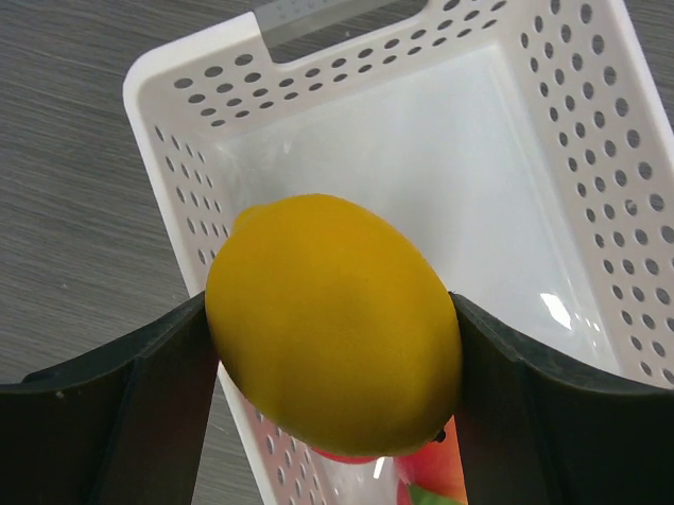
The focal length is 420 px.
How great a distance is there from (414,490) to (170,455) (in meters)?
0.126

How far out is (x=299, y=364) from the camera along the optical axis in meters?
0.097

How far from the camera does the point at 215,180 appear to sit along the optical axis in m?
0.243

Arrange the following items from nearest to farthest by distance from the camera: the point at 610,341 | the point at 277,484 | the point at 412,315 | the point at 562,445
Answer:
the point at 562,445 → the point at 412,315 → the point at 277,484 → the point at 610,341

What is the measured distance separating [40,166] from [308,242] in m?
0.244

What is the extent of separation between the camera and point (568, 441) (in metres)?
0.066

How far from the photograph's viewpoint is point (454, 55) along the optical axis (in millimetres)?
249

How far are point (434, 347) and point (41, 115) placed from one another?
287mm

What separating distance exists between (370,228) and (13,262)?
26.0cm

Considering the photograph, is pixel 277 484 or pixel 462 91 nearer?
pixel 277 484

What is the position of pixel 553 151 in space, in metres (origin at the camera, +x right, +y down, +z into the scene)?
(0.124, -0.058, 0.237)

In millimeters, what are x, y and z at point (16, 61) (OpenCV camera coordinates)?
(-205, -122, 263)

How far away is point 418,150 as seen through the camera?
0.252 m

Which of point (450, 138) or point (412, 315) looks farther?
point (450, 138)

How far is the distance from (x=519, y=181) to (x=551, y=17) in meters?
0.087

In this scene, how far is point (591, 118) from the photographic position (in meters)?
0.201

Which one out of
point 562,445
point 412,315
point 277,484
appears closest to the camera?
point 562,445

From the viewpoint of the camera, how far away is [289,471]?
0.195 meters

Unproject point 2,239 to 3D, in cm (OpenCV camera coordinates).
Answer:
(-21.2, -0.8, 26.0)

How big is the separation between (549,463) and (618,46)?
0.180 m

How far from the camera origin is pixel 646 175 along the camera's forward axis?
0.182m

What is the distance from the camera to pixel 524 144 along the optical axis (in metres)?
0.249

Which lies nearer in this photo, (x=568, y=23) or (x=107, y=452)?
(x=107, y=452)
